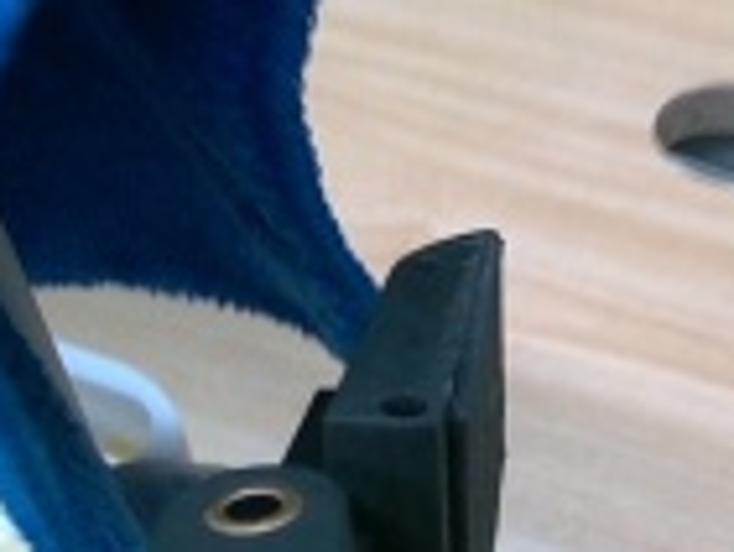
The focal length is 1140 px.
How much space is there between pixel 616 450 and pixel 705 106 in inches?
5.50

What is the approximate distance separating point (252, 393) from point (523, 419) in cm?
6.2

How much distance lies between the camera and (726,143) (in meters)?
0.33

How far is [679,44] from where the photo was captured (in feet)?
1.15

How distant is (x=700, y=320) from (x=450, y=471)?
7.75 inches

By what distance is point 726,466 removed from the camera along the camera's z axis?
22.9 cm

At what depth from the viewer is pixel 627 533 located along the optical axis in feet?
0.72

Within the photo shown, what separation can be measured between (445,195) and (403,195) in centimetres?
1.1

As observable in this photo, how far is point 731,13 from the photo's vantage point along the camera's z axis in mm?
361

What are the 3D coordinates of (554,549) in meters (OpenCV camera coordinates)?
(0.037, 0.054, 0.220)

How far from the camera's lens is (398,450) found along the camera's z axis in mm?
75

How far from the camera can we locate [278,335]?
27.8 cm

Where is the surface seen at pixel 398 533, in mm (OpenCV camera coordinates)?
(2, 17, 77)

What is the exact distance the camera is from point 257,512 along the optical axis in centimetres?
7.5

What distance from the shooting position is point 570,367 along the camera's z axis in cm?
25.5

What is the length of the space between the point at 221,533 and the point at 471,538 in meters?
0.02

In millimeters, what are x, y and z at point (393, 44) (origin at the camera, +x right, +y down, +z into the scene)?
(10, -73, 364)
